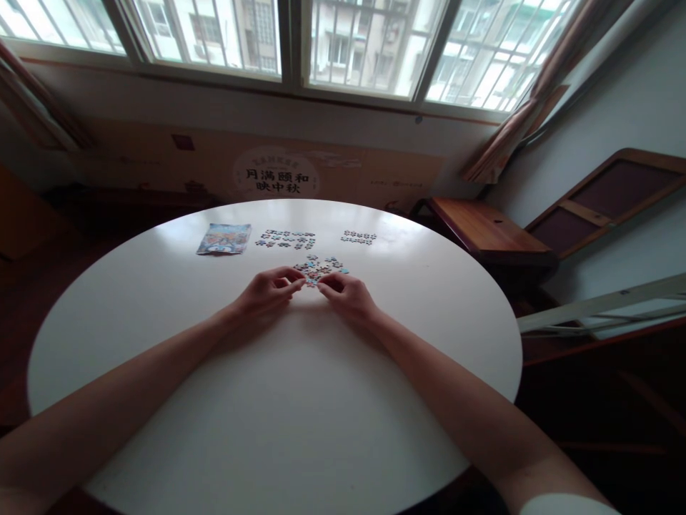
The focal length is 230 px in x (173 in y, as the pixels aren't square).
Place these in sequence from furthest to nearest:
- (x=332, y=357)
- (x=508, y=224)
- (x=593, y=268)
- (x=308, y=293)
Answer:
(x=508, y=224), (x=593, y=268), (x=308, y=293), (x=332, y=357)

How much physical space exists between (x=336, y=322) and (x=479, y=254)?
96.6 centimetres

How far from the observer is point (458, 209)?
1.381 m

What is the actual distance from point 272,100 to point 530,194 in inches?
62.42

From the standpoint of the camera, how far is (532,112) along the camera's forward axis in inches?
46.99

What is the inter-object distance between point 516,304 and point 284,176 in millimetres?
1737

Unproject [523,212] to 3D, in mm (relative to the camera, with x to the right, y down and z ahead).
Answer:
(1063, -352, 1330)

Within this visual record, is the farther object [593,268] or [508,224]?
[508,224]

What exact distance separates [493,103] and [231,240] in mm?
2130

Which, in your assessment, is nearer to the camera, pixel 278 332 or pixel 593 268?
pixel 278 332

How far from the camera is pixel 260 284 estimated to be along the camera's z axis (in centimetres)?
33.9

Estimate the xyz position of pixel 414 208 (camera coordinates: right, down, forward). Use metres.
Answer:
(0.535, -0.488, 1.701)

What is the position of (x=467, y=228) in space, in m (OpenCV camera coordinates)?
(0.654, -0.202, 1.187)

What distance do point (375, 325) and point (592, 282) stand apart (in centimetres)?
131.8

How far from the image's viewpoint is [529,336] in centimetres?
122.0

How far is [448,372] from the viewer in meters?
0.271

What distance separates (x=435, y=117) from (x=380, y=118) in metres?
0.304

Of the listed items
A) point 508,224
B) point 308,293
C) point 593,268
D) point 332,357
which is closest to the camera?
point 332,357

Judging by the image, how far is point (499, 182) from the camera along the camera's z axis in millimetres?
1483

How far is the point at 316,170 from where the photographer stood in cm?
143.3

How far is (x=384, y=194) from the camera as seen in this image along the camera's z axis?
1628 millimetres

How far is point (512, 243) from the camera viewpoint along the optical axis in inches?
44.25
